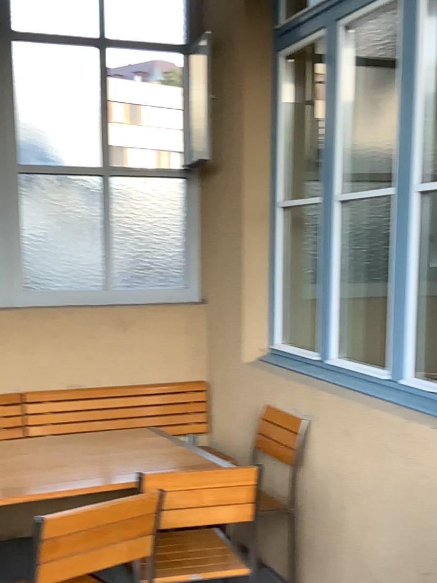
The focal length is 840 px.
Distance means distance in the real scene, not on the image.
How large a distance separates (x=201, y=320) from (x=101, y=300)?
59cm

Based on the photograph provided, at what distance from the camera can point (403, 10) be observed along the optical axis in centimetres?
323

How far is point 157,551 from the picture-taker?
3.22m

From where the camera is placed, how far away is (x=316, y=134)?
4.48 metres

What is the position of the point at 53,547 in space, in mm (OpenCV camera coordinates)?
(-473, 735, 2370)

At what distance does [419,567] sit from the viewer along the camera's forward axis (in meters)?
2.93

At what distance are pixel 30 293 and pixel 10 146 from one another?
811 millimetres

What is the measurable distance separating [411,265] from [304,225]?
1.34 m

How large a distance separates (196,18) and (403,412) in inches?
107

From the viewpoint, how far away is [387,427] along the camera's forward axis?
3151 millimetres

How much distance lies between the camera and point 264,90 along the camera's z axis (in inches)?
174

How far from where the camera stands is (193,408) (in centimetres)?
490

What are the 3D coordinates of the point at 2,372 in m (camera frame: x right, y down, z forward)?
(-1.17, 0.44, 4.53)

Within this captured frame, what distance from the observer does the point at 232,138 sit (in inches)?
180

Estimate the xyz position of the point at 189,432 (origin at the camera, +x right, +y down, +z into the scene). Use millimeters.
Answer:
(-171, 817, 4858)

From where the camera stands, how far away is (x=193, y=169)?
4.93 meters
